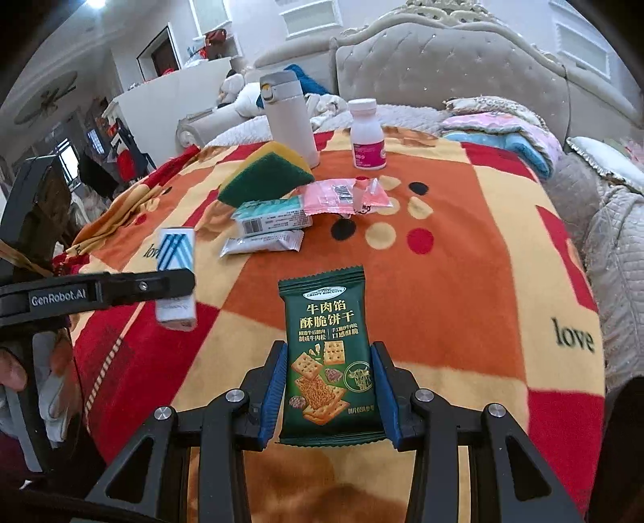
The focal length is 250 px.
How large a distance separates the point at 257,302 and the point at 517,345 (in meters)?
0.211

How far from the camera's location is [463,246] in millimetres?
201

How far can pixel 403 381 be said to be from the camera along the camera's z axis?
0.087 metres

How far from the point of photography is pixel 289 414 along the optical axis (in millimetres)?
99

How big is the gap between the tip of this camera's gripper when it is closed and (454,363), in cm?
8.5

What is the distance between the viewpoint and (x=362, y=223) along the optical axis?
0.816 ft

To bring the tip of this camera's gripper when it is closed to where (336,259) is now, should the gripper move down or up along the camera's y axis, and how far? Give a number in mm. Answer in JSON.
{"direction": "up", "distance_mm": 60}

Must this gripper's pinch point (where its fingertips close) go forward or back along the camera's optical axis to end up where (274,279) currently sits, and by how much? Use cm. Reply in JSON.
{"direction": "forward", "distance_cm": 9.3}

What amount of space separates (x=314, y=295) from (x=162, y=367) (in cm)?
15.9

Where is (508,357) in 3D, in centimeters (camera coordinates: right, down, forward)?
(12.5, 4.8, 12.9)

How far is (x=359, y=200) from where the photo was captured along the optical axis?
224mm

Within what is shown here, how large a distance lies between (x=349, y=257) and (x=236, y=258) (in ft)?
0.397

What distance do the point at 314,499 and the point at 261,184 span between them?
280 millimetres

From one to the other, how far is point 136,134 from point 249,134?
83.6 centimetres

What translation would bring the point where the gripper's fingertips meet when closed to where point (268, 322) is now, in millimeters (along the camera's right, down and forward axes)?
(-45, -7, 64)

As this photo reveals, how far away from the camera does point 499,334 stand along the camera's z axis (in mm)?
142

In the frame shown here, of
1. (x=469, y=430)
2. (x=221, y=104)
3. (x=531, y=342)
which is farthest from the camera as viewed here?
(x=221, y=104)

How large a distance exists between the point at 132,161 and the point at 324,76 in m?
1.385

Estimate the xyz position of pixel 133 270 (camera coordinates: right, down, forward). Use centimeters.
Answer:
(-29.2, -2.3, 29.8)

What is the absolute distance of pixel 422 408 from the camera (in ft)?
0.227

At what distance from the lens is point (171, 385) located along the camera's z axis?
6.51 inches

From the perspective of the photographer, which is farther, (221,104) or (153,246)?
(221,104)

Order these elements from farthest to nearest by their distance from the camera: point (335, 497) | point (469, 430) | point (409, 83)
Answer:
point (409, 83) → point (335, 497) → point (469, 430)

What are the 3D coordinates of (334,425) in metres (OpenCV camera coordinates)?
(0.005, 0.059, 0.094)

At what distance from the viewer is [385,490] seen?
0.098 meters

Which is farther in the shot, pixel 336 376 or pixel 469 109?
pixel 469 109

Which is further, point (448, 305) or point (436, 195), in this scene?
point (436, 195)
